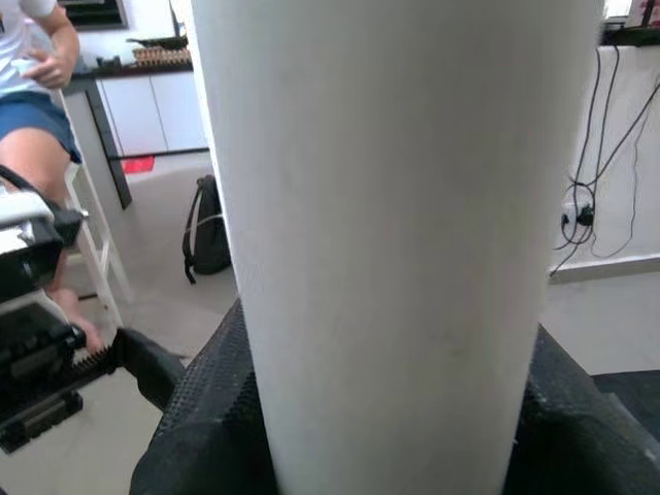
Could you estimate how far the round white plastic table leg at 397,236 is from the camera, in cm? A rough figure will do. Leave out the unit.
5
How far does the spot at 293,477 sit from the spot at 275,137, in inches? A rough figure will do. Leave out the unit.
2
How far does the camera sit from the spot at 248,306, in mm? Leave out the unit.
62
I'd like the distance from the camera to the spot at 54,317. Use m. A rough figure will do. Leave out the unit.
0.20
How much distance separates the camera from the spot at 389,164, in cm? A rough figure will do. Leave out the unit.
5
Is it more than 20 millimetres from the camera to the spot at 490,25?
yes
